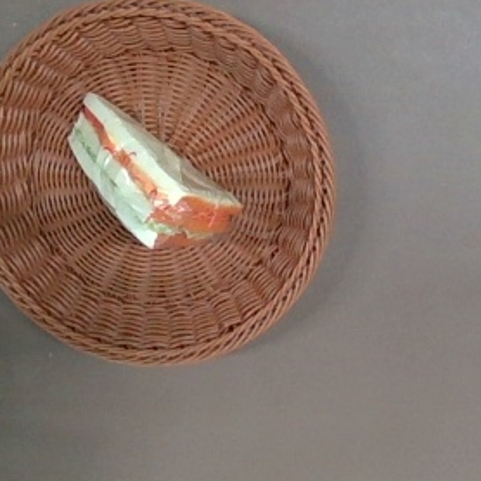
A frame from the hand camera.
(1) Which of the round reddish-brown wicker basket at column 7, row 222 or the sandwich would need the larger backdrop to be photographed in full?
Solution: the round reddish-brown wicker basket
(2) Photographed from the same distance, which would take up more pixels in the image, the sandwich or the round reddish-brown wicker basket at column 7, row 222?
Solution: the round reddish-brown wicker basket
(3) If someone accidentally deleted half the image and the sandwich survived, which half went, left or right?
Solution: right
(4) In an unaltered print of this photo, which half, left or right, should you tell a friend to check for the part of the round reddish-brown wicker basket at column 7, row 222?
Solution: left
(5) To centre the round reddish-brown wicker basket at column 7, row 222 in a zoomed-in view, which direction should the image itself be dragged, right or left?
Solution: right
